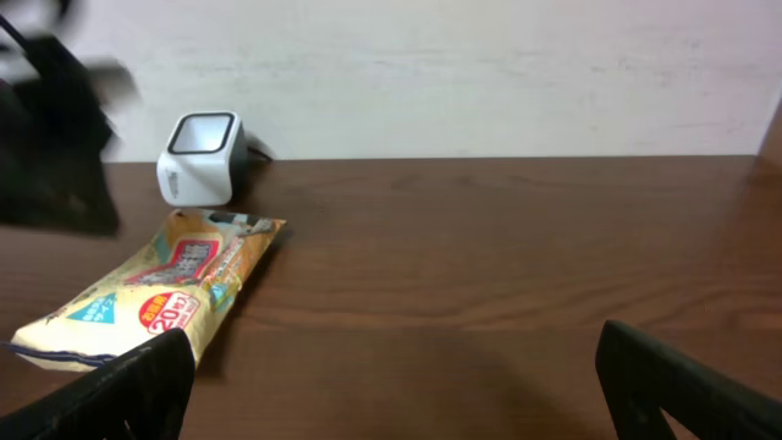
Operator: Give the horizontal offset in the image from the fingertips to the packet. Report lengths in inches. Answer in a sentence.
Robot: That's 6.6 inches left.
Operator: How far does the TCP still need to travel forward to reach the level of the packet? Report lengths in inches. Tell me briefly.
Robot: About 7.1 inches.
